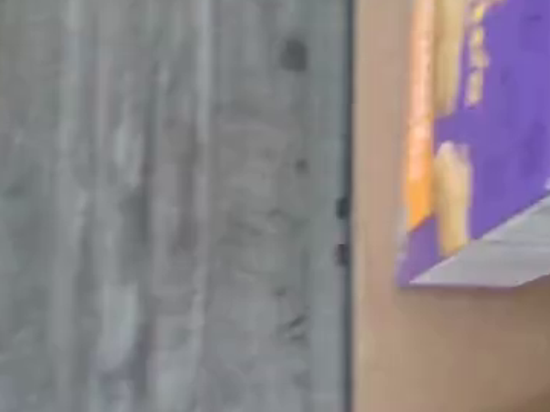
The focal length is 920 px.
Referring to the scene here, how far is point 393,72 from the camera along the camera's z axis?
387 mm

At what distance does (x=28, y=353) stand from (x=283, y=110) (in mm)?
168

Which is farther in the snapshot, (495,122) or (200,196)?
(200,196)

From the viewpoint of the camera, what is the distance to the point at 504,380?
1.200 feet

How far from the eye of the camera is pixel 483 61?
0.24 meters

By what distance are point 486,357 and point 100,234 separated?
19.1 centimetres

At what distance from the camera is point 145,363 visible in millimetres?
432

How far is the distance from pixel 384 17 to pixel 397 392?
157 millimetres

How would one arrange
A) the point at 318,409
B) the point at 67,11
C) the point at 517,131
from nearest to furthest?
the point at 517,131 → the point at 318,409 → the point at 67,11

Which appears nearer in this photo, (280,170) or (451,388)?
(451,388)

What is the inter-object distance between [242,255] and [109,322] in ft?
0.23

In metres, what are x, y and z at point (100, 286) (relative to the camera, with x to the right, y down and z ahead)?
(-0.083, 0.038, 0.438)

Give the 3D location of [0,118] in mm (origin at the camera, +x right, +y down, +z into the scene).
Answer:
(-132, -42, 452)

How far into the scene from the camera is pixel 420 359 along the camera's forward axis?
367 millimetres

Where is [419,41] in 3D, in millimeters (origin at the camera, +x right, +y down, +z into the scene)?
(53, -60, 341)

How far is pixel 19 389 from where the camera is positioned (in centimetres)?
42.7

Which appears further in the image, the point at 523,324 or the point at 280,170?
the point at 280,170

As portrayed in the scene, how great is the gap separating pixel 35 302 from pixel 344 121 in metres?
0.17

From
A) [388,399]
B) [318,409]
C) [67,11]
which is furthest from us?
[67,11]

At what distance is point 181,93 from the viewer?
45.7 centimetres

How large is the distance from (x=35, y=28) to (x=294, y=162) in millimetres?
143

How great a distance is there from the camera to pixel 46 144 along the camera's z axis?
17.74 inches

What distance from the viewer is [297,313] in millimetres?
438
